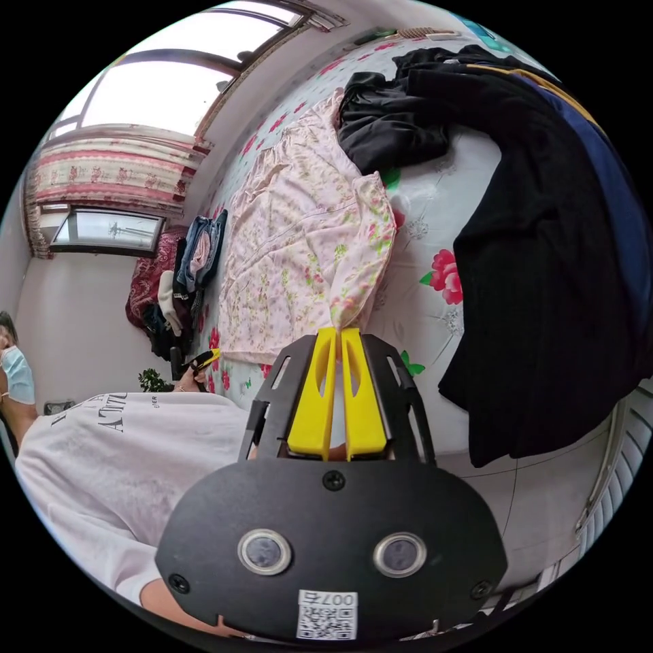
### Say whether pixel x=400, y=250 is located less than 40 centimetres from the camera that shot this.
Yes

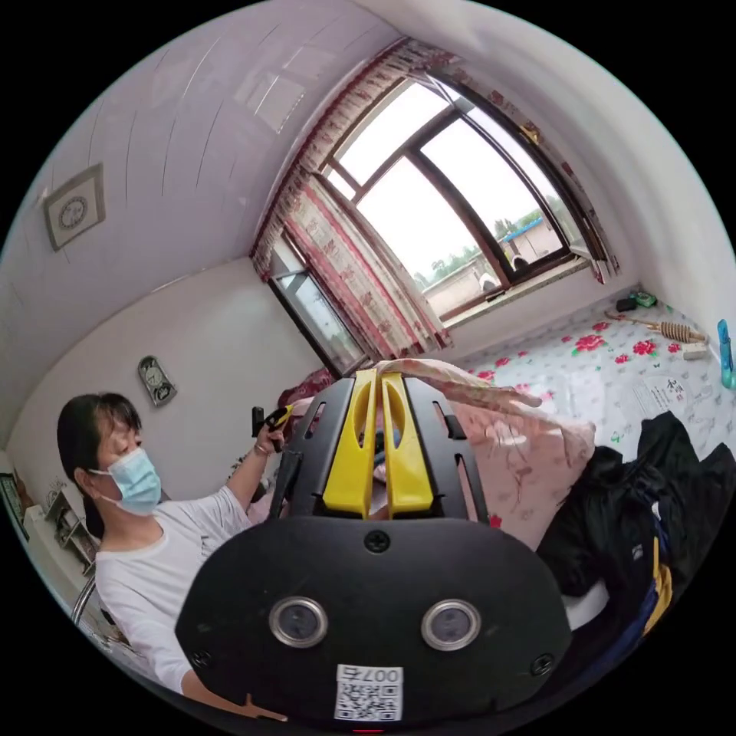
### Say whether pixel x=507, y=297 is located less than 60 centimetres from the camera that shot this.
No

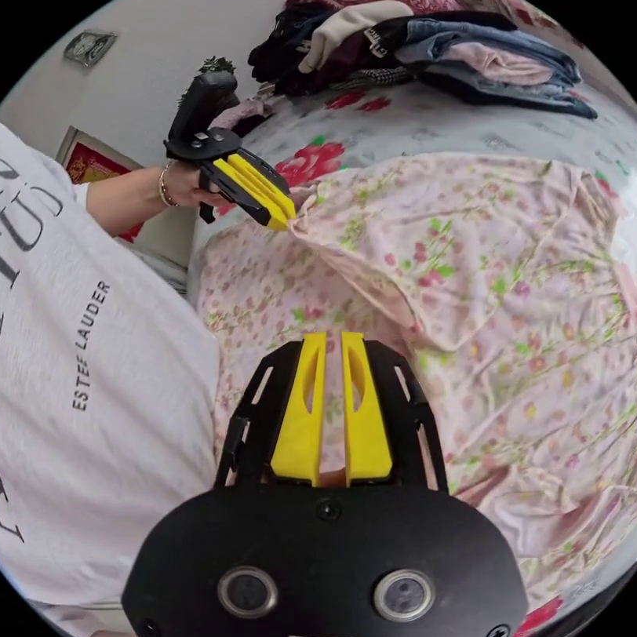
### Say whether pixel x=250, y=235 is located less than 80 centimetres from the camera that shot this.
Yes

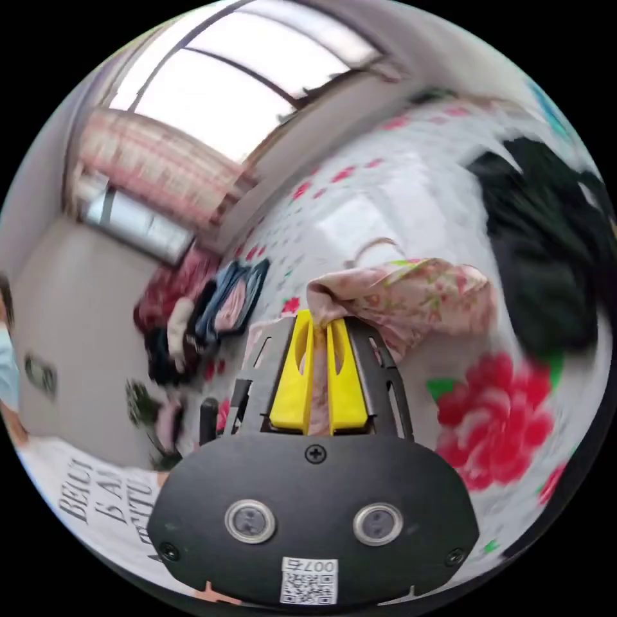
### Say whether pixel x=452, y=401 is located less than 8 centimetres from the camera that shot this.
No

